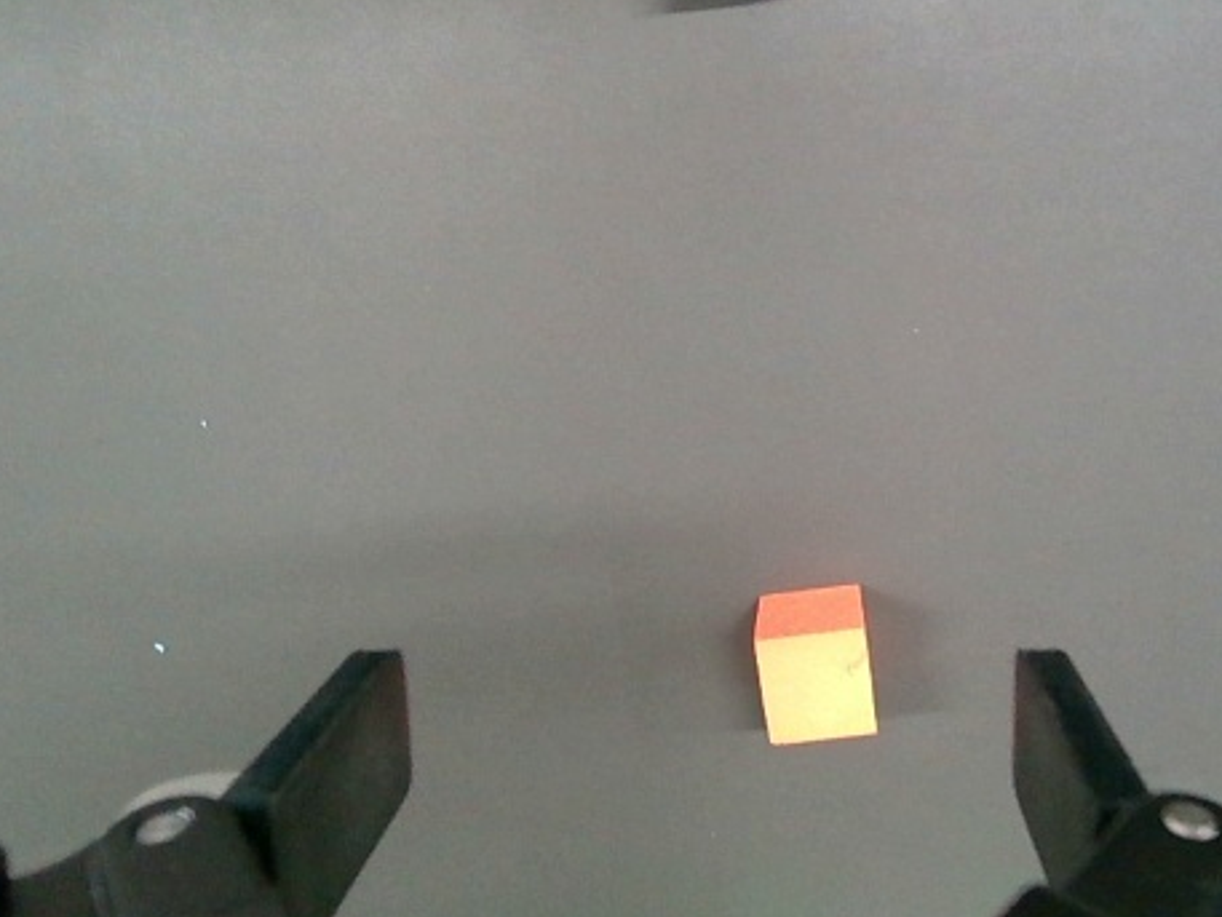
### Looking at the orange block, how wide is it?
0.058 meters wide.

